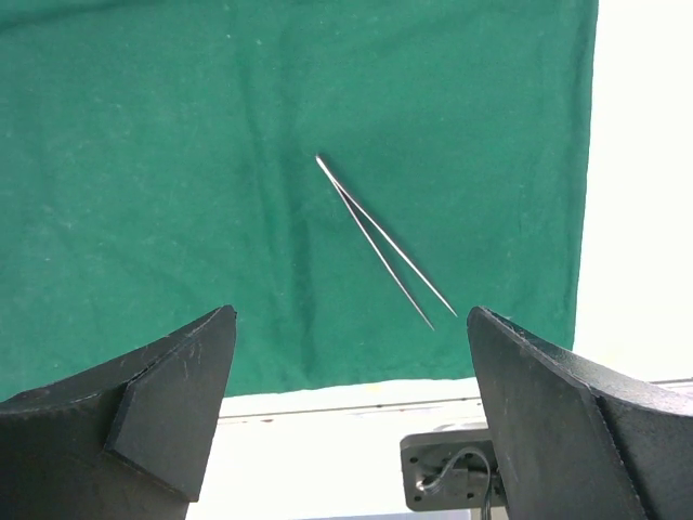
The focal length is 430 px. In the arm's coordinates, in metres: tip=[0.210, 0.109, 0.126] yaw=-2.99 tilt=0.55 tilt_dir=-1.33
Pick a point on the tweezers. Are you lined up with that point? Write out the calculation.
Tweezers: at (348, 199)
Where the gripper would land: (363, 235)
Offset right in the image ≈ -0.009 m
Offset up in the image ≈ 0.022 m
Image right, in the arm's axes = (cos(yaw), sin(yaw)) = (cos(-2.99), sin(-2.99)) = (-0.989, -0.151)
Image up, in the arm's axes = (-sin(yaw), cos(yaw)) = (0.151, -0.989)
Move = offset right × image right + offset up × image up = -0.009 × (-0.989, -0.151) + 0.022 × (0.151, -0.989) = (0.012, -0.020) m
Goal = tip + move = (0.210, 0.109) + (0.012, -0.020) = (0.222, 0.089) m
Distance to move = √(0.012² + (-0.020)²) = 0.023 m
Lined up (within 0.02 m)? 0.023 ≥ 0.02, so no
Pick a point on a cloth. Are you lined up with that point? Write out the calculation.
Cloth: at (167, 195)
Where the gripper would land: (363, 235)
Offset right in the image ≈ -0.116 m
Offset up in the image ≈ 0.024 m
Image right, in the arm's axes = (cos(yaw), sin(yaw)) = (cos(-2.99), sin(-2.99)) = (-0.989, -0.151)
Image up, in the arm's axes = (-sin(yaw), cos(yaw)) = (0.151, -0.989)
Move = offset right × image right + offset up × image up = -0.116 × (-0.989, -0.151) + 0.024 × (0.151, -0.989) = (0.118, -0.006) m
Goal = tip + move = (0.210, 0.109) + (0.118, -0.006) = (0.328, 0.103) m
Distance to move = √(0.118² + (-0.006)²) = 0.118 m
Lined up (within 0.02 m)? 0.118 ≥ 0.02, so no
